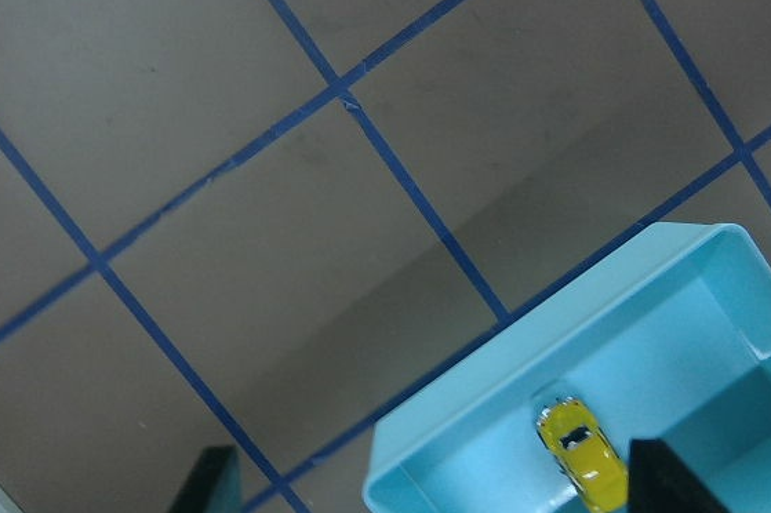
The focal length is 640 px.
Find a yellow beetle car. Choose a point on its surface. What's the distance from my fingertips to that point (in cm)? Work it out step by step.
Where the fingertips would meet: pixel (429, 457), depth ≈ 16.0 cm
Yellow beetle car: pixel (567, 426), depth ≈ 51.8 cm
Ahead = object depth - fingertip depth = 51.8 - 16.0 = 35.8 cm
Right of the fingertips ≈ 13.8 cm
Down from the fingertips ≈ 10.4 cm
Total distance = √(ahead² + right² + down²) = √(35.8² + 13.8² + 10.4²) = 39.8 cm
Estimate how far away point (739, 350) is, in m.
0.546
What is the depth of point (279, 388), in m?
0.537
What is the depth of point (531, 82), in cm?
51.2
